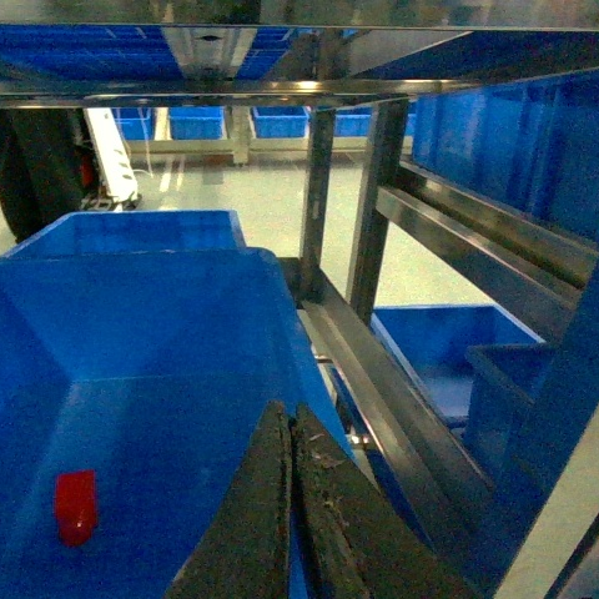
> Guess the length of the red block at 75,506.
approximately 5.7 cm
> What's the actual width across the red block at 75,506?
approximately 3.3 cm
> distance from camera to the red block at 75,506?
approximately 39.7 cm
